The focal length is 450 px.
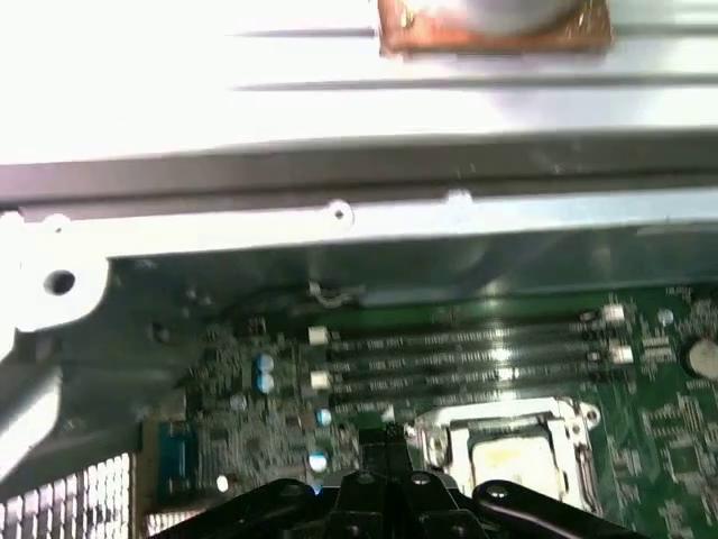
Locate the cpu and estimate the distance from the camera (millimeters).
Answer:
[516, 462], 209 millimeters

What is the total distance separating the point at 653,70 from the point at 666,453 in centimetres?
24.5

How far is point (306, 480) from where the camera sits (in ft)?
0.684

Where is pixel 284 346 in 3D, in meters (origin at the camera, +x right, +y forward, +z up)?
(-0.036, 0.223, -0.036)

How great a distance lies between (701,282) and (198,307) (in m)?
0.260

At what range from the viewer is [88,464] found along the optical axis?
0.142 m

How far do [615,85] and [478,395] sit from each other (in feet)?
0.752

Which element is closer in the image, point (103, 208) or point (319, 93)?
point (103, 208)

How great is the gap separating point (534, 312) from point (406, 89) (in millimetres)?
159

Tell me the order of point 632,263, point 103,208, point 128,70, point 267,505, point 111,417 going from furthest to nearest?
1. point 128,70
2. point 632,263
3. point 111,417
4. point 267,505
5. point 103,208

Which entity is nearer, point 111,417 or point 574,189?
point 574,189

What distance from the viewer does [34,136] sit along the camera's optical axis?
0.261 metres

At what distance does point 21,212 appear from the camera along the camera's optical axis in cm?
8.0

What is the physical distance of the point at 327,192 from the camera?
3.30 inches

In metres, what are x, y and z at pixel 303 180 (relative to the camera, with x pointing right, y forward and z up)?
(-0.010, 0.083, 0.017)

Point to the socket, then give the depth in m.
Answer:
[443,432], 0.213 m

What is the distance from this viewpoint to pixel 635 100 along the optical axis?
29.2 cm

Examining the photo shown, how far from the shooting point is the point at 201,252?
0.081 meters

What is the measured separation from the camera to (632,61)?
11.78 inches
